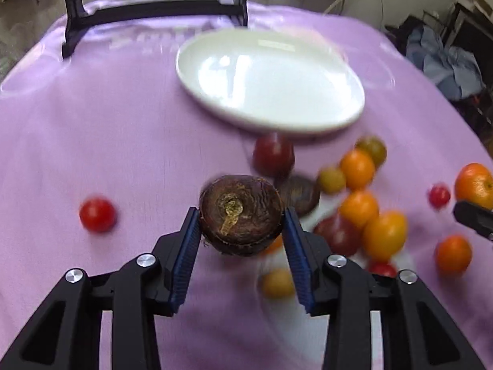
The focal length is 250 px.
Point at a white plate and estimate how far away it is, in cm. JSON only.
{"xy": [267, 81], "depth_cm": 32.6}
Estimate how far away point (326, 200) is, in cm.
21.9
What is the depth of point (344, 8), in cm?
101.2
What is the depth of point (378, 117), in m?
0.32
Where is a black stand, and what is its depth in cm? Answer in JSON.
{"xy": [78, 21], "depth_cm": 35.9}
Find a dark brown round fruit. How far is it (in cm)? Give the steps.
Location: (240, 209)
Endpoints: (200, 215), (282, 215)
Apparent size = 282 - 200 = 82 px
Actual size ~ 3.8 cm
Distance from the camera = focal length * actual size / apparent size = 250 * 3.8 / 82 = 11.6 cm
